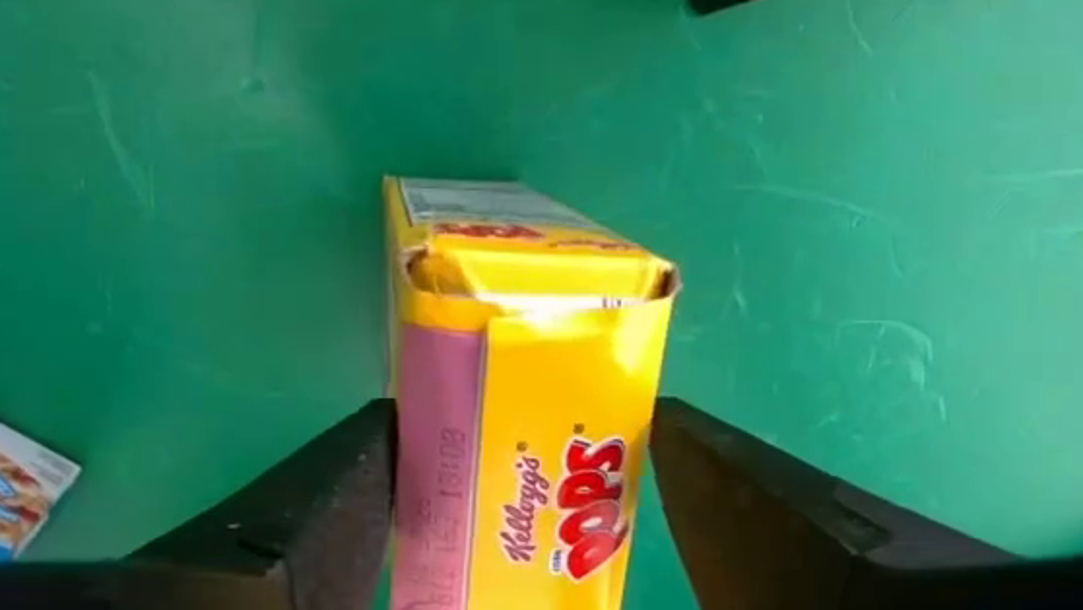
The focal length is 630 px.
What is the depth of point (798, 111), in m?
0.207
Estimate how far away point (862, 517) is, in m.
0.065
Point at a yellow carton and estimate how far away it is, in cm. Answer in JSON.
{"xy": [532, 300], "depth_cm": 8.7}
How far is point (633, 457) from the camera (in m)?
0.098
